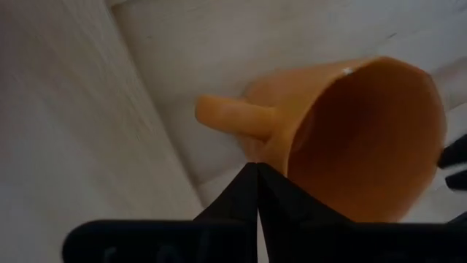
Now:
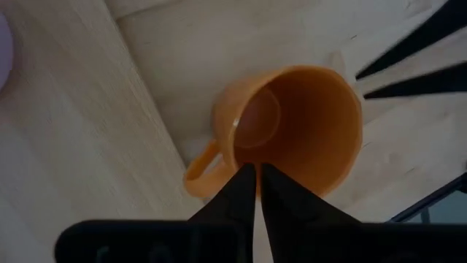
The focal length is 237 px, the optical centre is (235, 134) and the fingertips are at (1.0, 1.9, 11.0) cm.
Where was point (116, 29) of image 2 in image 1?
[109, 16]
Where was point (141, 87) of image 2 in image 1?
[139, 92]
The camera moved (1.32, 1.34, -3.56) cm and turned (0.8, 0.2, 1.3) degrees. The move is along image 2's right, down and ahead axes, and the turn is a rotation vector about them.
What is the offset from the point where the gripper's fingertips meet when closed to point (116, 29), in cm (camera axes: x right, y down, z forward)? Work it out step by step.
Match in image 1: (109, 16)
Lens distortion: small
Without the rotation = (109, 16) rotated by (-0.8, -0.2, -1.3) degrees = (106, 23)
Shift in x = 106 - 116 = -10 px
Pixels from centre = 106 - 235 = -129 px
Depth = (focal length * move right - pixels from centre * move ahead) / shift = (237 * 1.32 - (-129) * (-3.56)) / (-10) = (312.84 - 459.24) / (-10) = -146.4 / (-10) = 14.6 cm
Right of the camera = (x - centre x) * depth / focal length = (116 - 235) * 14.6 / 237 = -7.3 cm
Down from the camera = (y - centre y) * depth / focal length = (29 - 134) * 14.6 / 237 = -6.5 cm
Offset = (right, down, depth) - fingertips = (-7.3, -6.5, 14.6) - (1.0, 1.9, 11.0) = (-8.3, -8.4, 3.6) cm
Between the fingers? no
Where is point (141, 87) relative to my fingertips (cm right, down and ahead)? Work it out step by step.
Match in image 1: (139, 92)
Lens distortion: small, but the shift is too small to rely on once the turn is undone
Estimated depth ~ 15.9 cm
Right of the camera = (x - centre x) * depth / focal length = (141 - 235) * 15.9 / 237 = -6.3 cm
Down from the camera = (y - centre y) * depth / focal length = (87 - 134) * 15.9 / 237 = -3.2 cm
Offset = (right, down, depth) - fingertips = (-6.3, -3.2, 15.9) - (1.0, 1.9, 11.0) = (-7.3, -5.1, 4.9) cm
Between the fingers? no
